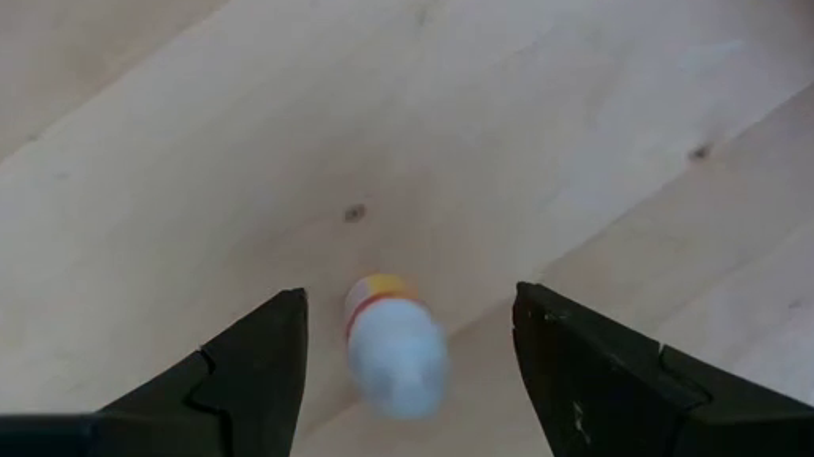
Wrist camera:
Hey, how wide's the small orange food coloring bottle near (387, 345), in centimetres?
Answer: The small orange food coloring bottle near (387, 345): about 1.8 centimetres.
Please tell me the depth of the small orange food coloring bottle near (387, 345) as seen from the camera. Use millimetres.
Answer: The small orange food coloring bottle near (387, 345) sits about 88 millimetres away.
